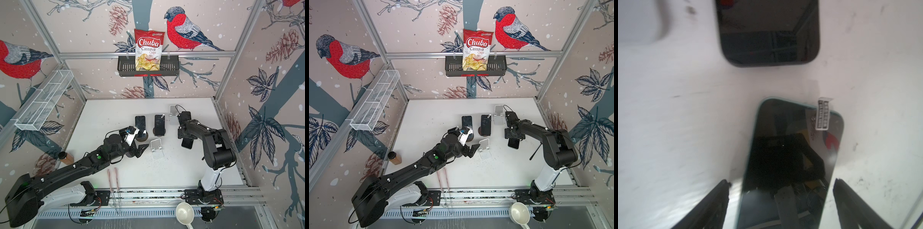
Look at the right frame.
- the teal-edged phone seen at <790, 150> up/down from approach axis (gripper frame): 0.017m up.
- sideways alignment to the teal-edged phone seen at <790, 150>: 0.007m to the right.
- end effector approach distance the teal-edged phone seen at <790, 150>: 0.016m.
